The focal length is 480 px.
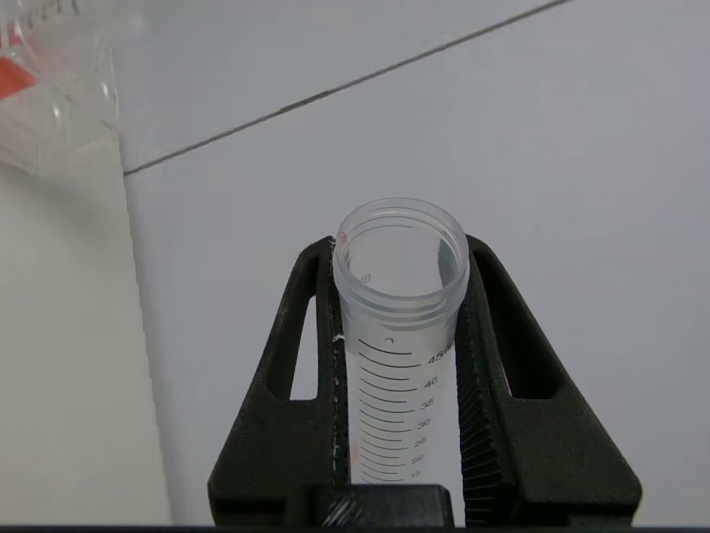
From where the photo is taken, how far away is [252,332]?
0.366 meters

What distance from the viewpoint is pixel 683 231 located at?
31.4 cm

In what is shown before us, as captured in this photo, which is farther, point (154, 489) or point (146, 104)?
point (146, 104)

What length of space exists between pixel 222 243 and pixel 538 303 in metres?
0.243

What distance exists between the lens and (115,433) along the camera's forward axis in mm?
315

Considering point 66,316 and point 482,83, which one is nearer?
point 66,316

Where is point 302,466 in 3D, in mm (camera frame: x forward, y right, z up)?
(96, -10, -40)

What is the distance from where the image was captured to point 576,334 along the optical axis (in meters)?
0.315

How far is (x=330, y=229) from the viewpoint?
37.0cm

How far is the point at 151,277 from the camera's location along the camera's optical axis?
15.62 inches

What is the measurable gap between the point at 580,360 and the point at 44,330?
33.5 centimetres

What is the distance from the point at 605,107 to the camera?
0.340 m

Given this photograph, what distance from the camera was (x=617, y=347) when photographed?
0.308 m

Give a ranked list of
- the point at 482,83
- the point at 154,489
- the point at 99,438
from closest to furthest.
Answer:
1. the point at 99,438
2. the point at 154,489
3. the point at 482,83

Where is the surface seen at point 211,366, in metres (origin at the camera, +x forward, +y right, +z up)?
(0.368, -0.110, -0.077)

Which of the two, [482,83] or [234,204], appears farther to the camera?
[234,204]

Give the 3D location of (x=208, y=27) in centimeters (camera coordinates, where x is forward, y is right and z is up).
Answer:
(43.9, -13.3, 21.8)

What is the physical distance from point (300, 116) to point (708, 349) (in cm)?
33.2

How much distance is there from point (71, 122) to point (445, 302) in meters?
0.290

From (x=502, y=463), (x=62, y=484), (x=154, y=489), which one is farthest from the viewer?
(x=154, y=489)

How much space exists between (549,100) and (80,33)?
0.302 metres

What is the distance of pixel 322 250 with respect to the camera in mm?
167

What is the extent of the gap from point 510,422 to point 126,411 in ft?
1.005
